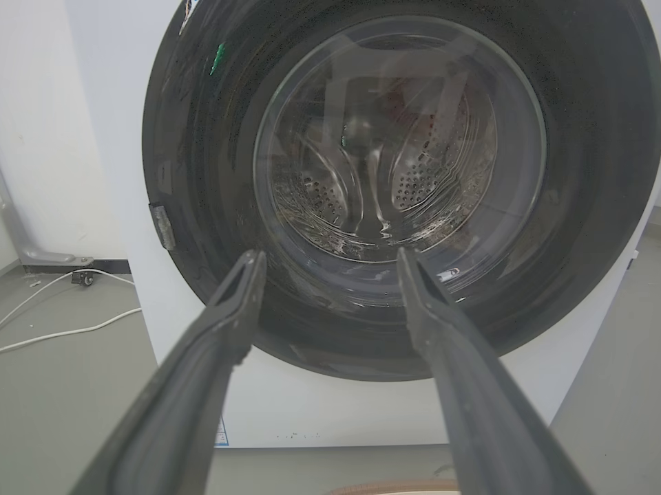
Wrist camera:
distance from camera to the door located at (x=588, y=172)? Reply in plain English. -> Around 31.8 centimetres.
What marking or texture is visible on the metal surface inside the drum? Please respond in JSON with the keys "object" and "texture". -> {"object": "metal drum", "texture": "perforated with small round holes"}
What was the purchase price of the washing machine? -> The photo cannot show this.
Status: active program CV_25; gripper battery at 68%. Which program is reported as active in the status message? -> The active program is CV_25.
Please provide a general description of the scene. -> The view shows the front of a white front-loading appliance with a large, dark-rimmed round door, and a metal drum is visible through its glass. Two grey gripper fingers extend from the lower edge of the image towards the door. A grey floor, a pale surface and light-coloured cables are visible around the appliance.
